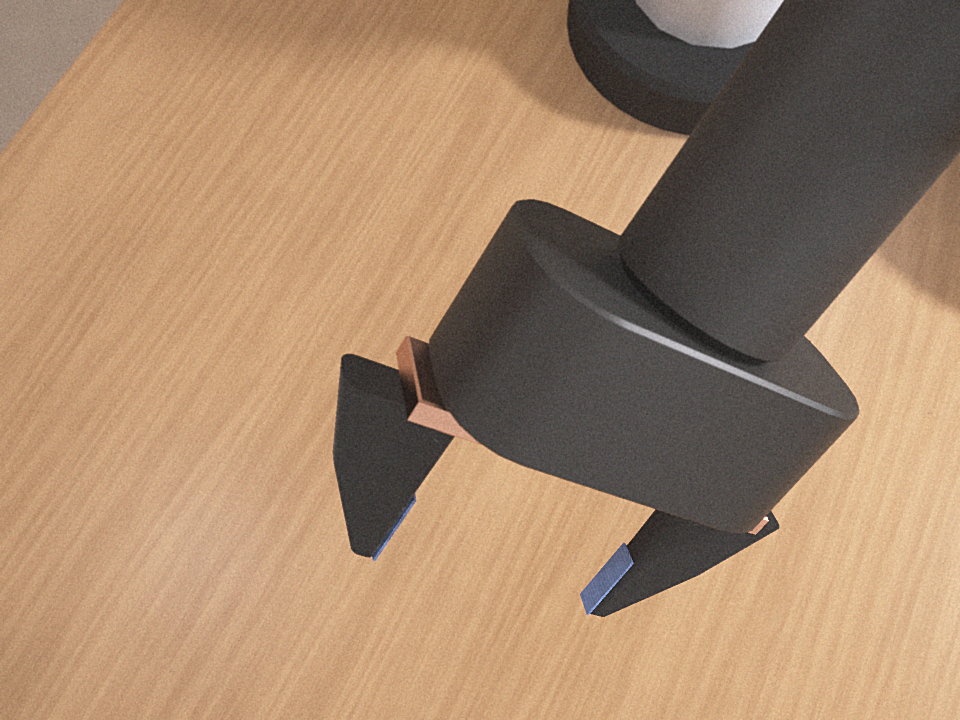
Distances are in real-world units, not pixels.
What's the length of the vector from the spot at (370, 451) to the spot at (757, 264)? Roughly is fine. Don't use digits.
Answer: three inches
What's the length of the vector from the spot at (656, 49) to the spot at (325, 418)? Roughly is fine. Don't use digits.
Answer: nine inches
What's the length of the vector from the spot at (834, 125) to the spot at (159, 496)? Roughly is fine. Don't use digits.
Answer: thirteen inches
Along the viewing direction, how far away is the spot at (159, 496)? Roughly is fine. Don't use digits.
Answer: sixteen inches
